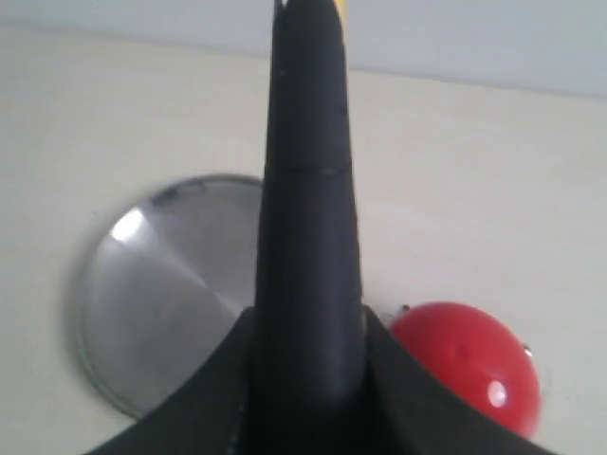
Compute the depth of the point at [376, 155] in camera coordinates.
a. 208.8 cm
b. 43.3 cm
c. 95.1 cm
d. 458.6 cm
b
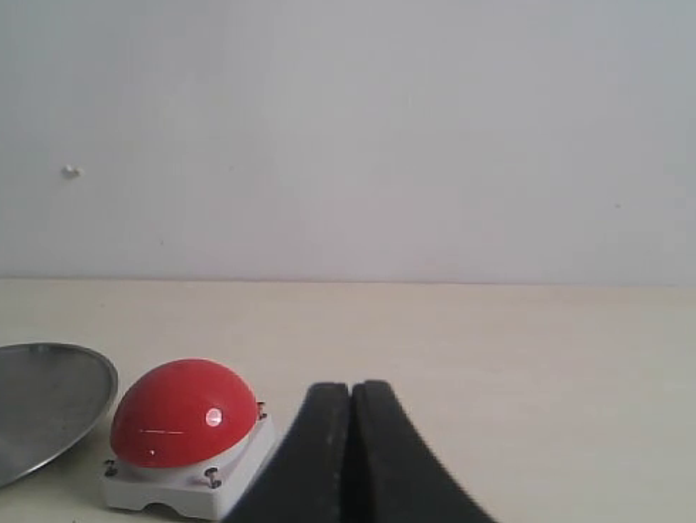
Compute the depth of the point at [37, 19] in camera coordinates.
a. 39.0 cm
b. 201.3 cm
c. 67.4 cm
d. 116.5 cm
c
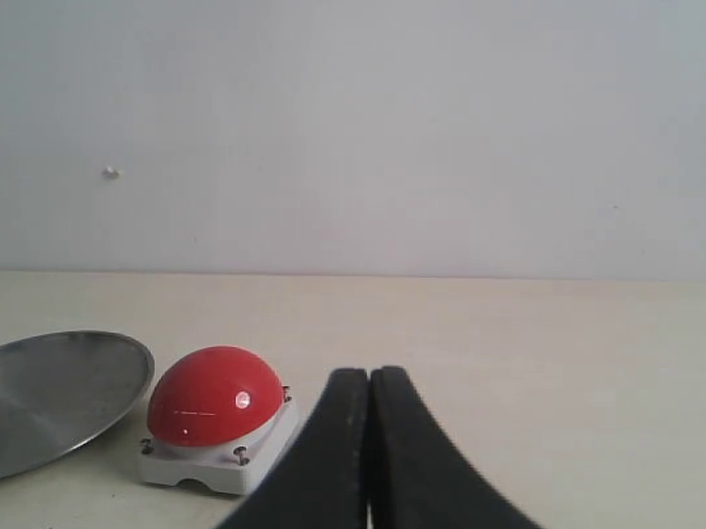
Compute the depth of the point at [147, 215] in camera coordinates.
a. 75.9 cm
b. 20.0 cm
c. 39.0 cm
a
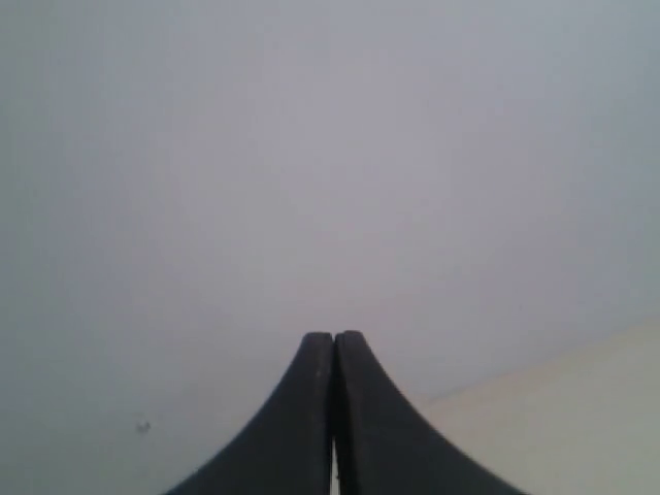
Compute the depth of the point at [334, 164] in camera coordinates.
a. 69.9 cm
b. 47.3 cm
b
